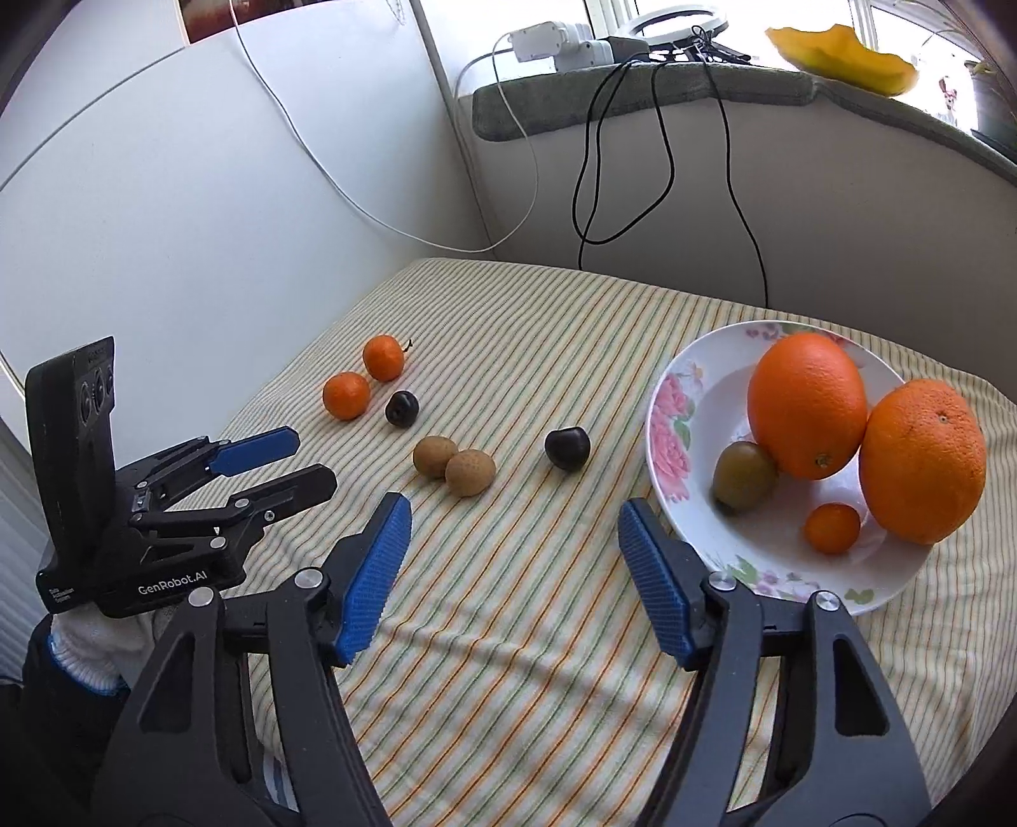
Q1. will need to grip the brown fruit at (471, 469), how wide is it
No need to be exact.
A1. 29 mm

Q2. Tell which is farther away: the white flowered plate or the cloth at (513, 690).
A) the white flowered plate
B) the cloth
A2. A) the white flowered plate

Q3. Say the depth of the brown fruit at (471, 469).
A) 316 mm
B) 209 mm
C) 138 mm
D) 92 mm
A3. B) 209 mm

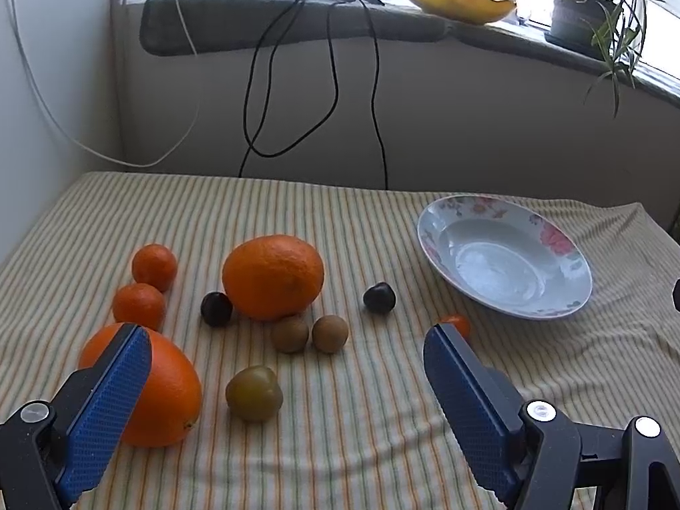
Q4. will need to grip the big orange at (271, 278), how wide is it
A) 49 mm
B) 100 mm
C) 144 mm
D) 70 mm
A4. D) 70 mm

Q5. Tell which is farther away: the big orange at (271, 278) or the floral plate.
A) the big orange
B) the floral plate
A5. B) the floral plate

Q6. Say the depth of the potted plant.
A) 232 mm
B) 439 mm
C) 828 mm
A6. B) 439 mm

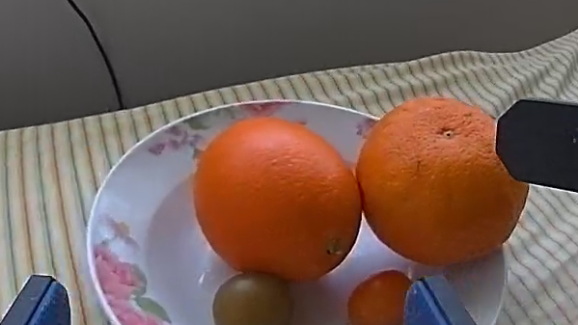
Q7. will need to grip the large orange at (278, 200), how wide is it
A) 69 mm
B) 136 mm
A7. A) 69 mm

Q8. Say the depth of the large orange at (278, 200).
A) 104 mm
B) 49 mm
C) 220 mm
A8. C) 220 mm

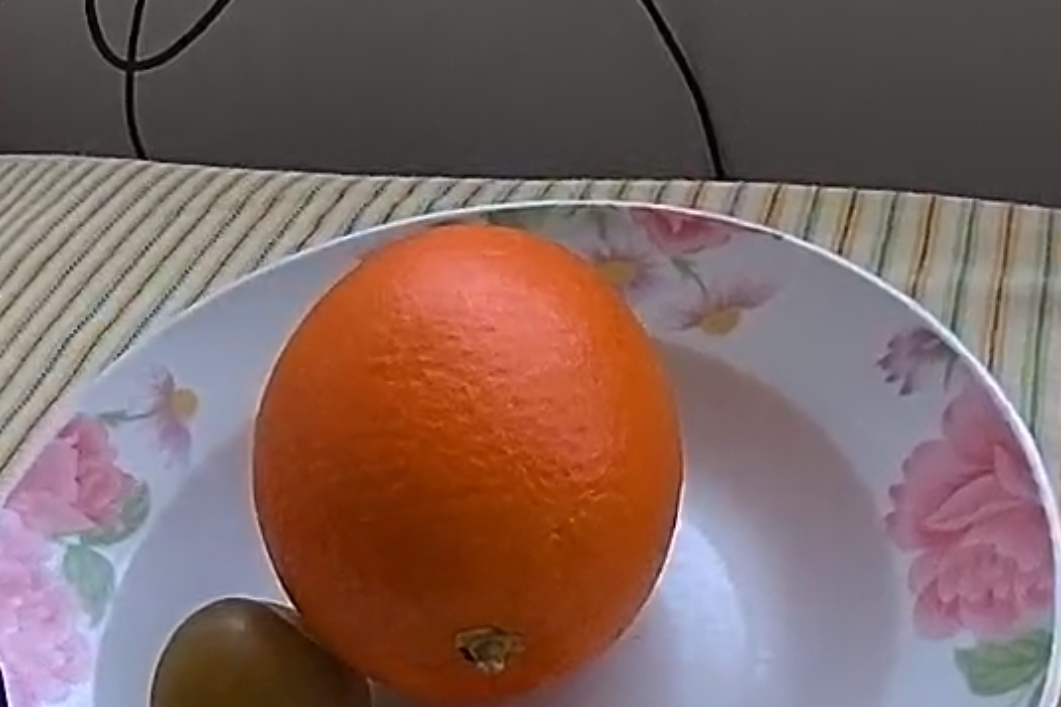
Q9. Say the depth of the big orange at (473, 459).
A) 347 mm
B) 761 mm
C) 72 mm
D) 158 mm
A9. D) 158 mm

